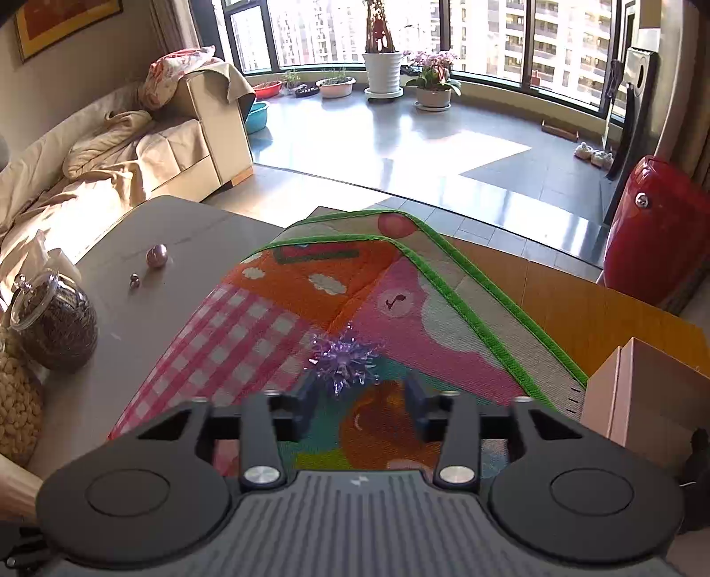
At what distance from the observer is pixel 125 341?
44.1 centimetres

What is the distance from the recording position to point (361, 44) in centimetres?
236.2

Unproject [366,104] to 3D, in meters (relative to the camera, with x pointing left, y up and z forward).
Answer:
(-0.040, 1.530, 2.294)

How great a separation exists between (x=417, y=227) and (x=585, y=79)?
262.3 cm

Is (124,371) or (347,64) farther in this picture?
(347,64)

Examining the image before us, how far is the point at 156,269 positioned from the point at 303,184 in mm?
1092

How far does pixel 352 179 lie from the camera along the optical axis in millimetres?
1517

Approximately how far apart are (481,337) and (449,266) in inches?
3.40

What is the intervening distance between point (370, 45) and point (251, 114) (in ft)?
3.43

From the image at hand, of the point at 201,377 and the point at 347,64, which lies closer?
the point at 201,377

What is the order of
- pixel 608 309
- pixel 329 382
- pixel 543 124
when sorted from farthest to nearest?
pixel 543 124
pixel 608 309
pixel 329 382

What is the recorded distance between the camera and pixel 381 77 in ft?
7.04

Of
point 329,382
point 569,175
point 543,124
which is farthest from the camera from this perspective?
point 543,124

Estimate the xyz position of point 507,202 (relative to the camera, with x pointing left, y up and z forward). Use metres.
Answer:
(-0.645, 0.428, 1.319)

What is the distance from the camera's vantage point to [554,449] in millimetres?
56

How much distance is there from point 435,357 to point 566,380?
116mm

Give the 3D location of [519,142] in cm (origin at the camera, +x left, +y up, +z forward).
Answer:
(-98.7, 98.2, 173.8)

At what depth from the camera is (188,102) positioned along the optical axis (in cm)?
110.1

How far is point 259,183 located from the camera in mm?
1575

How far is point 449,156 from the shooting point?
1.63m

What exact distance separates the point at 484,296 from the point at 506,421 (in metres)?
0.23

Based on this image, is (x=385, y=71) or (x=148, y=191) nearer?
(x=148, y=191)

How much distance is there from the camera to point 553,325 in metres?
0.27
